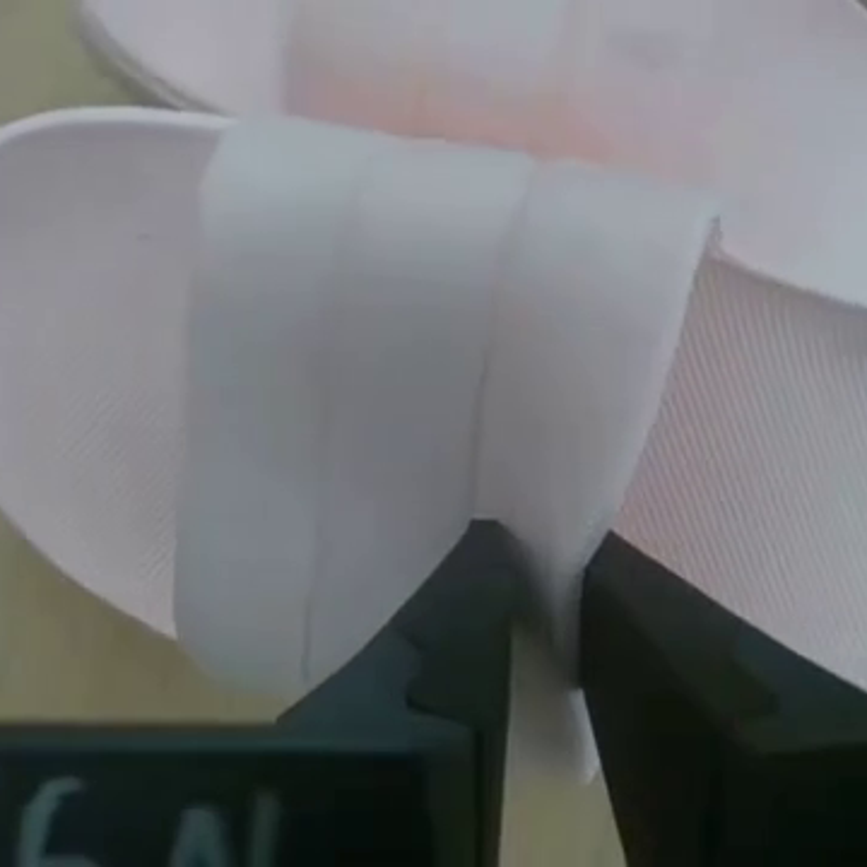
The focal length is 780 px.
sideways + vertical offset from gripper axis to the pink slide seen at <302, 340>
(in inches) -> 1.2 inches to the left / 1.2 inches up
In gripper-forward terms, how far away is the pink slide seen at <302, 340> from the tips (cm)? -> About 0.6 centimetres
